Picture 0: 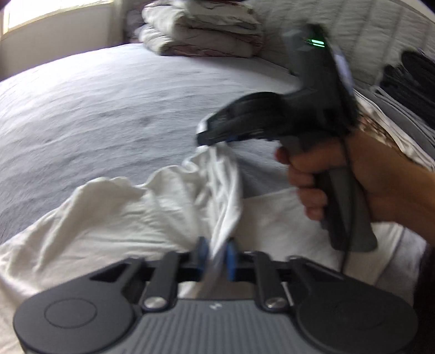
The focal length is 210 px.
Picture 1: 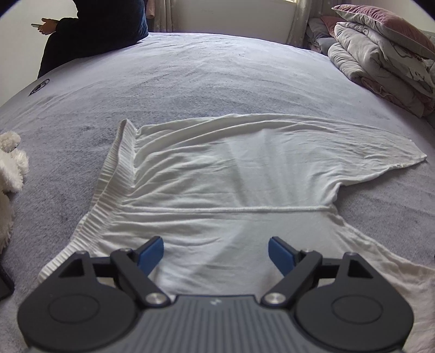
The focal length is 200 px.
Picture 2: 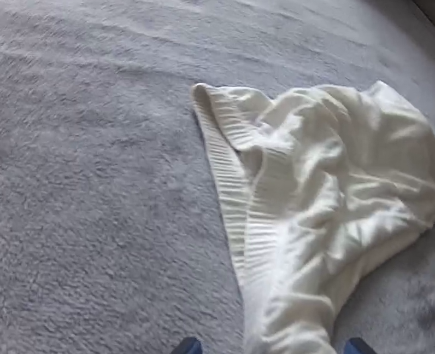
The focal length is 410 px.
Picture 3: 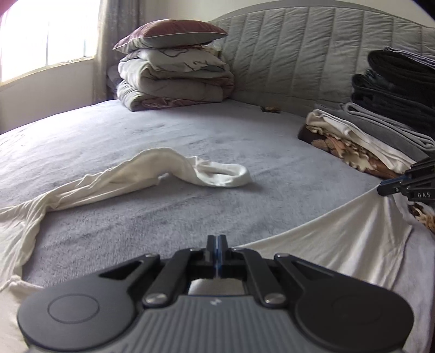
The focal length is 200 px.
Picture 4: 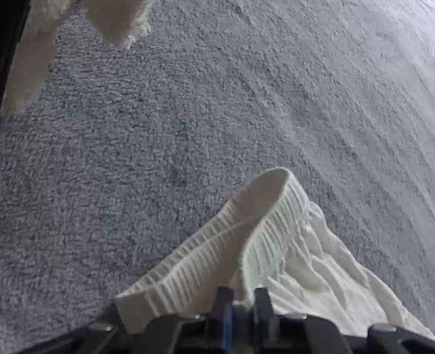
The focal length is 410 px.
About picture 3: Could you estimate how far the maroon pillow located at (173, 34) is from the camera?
About 63.9 centimetres.
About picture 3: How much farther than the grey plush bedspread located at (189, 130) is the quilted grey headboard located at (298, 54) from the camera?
About 18.2 centimetres.
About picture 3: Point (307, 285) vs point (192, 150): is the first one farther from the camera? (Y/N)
N.
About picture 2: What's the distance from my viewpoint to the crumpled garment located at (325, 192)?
About 25.7 centimetres.
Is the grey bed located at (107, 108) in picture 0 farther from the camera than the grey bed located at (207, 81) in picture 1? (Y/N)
N.
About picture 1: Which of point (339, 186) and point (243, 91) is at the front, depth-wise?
Point (339, 186).
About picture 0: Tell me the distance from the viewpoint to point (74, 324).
About 3.8 centimetres.
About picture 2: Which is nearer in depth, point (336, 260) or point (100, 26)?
Point (336, 260).
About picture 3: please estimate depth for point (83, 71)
About 166.0 centimetres.
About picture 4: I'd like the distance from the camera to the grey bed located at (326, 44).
About 39.4 centimetres.
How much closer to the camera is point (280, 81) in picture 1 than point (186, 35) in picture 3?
21.2 centimetres.
